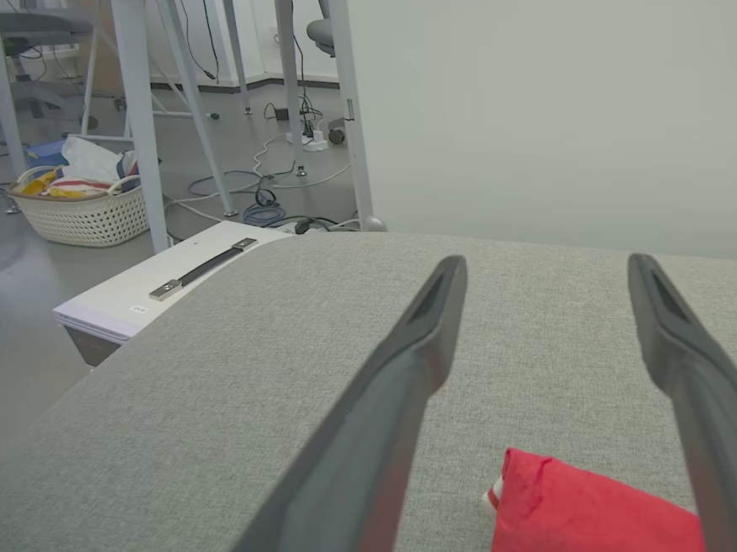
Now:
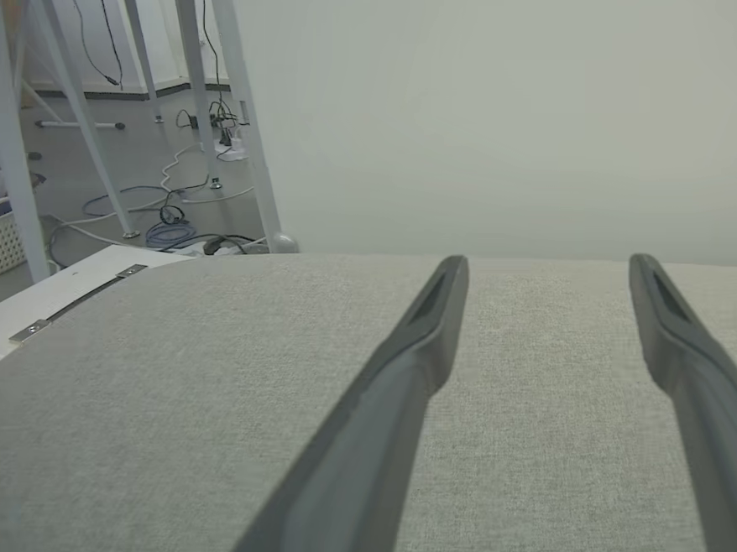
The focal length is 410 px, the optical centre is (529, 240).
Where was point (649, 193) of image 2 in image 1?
[711, 193]
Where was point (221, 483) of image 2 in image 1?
hidden
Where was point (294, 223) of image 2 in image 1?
[384, 207]
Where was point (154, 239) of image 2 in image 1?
[251, 218]
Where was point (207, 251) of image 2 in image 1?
[298, 231]
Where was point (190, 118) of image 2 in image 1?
[277, 111]
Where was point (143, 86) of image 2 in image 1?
[235, 80]
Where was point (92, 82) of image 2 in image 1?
[191, 76]
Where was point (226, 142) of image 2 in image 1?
[308, 133]
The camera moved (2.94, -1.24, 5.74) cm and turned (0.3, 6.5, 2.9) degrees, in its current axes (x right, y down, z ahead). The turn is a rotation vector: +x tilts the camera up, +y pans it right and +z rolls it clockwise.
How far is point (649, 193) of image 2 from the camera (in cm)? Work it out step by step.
Match in image 1: (711, 193)
Lens distortion: small
With the camera's turn undone = (711, 193) rotated by (-0.3, -6.5, -2.9) degrees = (655, 189)
Parallax in x = 655 - 649 = 6 px, too small to triangulate
Depth by eye ~ 64.7 cm
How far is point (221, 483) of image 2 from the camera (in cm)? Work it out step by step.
Match in image 1: hidden, so can't triangulate
Depth by eye ~ 20.6 cm
